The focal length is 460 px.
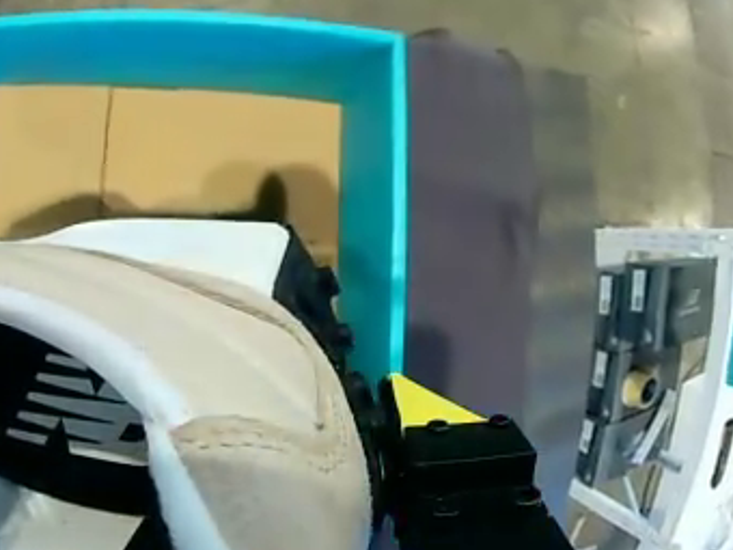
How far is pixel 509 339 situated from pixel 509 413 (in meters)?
0.090

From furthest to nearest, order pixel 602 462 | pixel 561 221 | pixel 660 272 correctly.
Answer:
pixel 602 462
pixel 660 272
pixel 561 221

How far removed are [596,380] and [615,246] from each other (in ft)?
1.226

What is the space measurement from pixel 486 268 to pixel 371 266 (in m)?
0.185

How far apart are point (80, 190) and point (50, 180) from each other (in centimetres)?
3.2

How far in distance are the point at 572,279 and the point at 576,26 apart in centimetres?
144.8

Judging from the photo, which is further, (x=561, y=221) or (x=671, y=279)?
(x=671, y=279)

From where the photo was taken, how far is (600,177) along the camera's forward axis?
1518 mm

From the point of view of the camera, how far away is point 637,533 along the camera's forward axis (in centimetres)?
90.2

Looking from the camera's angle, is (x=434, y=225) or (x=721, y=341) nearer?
(x=434, y=225)

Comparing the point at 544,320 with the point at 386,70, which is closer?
the point at 386,70

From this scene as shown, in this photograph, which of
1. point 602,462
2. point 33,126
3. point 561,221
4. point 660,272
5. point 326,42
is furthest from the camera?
point 602,462

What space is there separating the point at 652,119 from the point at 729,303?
4.026 feet

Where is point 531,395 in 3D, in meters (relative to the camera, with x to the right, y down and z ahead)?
(0.193, 0.146, 0.498)

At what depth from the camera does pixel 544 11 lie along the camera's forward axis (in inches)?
54.29

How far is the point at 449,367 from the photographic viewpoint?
1.502 ft

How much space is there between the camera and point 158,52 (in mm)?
262

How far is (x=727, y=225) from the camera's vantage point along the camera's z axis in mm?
1864

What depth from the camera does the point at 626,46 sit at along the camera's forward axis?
152.2 centimetres

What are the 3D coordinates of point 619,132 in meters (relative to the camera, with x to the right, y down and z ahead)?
(1.015, -0.529, 1.535)

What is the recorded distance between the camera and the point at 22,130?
0.995ft

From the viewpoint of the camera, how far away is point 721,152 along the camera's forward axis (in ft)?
5.919

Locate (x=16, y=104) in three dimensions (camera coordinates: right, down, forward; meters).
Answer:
(-0.317, -0.141, 0.297)
